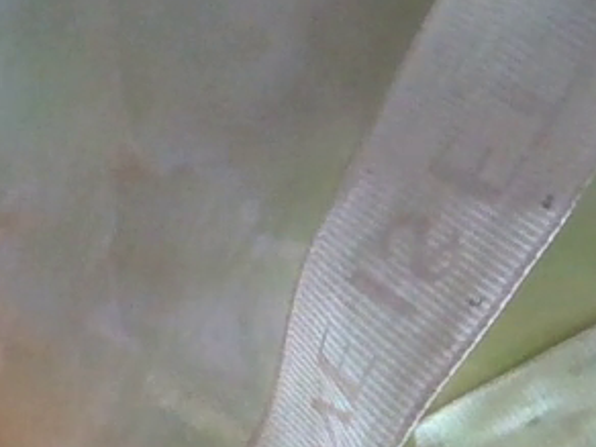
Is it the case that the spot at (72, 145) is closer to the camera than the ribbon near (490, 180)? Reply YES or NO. NO
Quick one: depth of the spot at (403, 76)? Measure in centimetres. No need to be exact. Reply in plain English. The distance from the camera to the spot at (403, 76) is 9 cm.
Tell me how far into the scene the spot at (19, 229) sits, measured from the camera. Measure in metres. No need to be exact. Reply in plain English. Along the camera's viewing axis, the spot at (19, 229) is 0.12 m out.
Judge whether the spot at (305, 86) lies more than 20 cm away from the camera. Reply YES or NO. NO
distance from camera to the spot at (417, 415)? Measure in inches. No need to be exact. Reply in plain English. The depth of the spot at (417, 415) is 4 in.
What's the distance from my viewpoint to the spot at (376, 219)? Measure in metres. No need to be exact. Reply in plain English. The spot at (376, 219) appears at a camera distance of 0.10 m.
